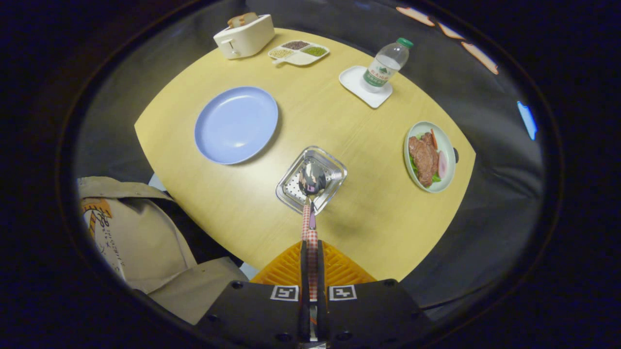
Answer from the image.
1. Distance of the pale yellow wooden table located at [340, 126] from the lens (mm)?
The pale yellow wooden table located at [340, 126] sits about 339 mm away.
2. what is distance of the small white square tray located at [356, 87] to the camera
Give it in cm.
Maybe 34.0 cm.
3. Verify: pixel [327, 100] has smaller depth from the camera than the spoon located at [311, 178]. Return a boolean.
False
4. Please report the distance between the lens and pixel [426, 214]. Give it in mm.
It's 342 mm away.
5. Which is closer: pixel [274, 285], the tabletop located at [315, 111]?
It's pixel [274, 285].
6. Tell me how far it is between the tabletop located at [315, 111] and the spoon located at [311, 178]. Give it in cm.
Looks like 21.9 cm.
